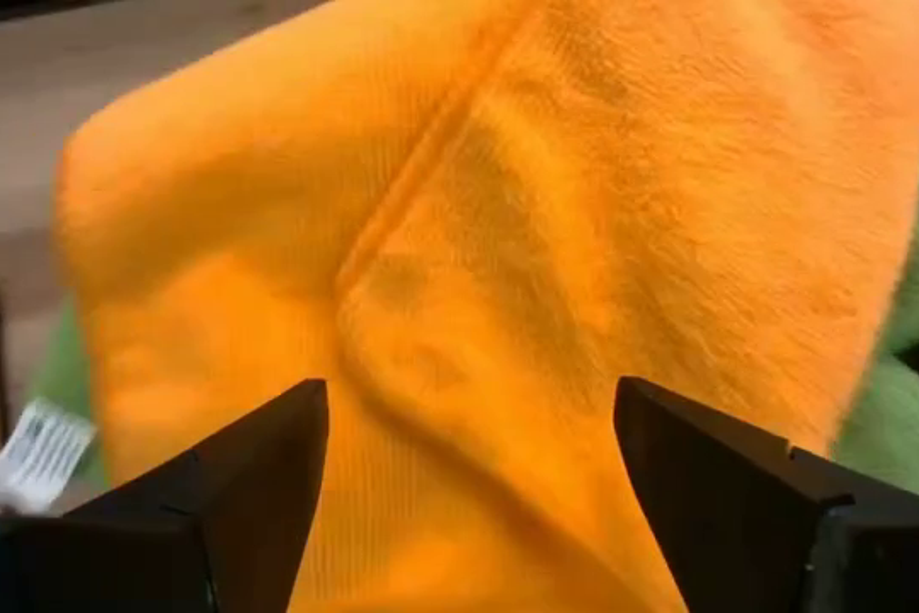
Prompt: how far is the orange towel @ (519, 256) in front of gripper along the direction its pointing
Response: 0.028 meters

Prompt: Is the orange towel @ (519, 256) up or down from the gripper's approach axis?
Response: Up

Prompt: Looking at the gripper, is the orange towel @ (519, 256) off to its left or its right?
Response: Right

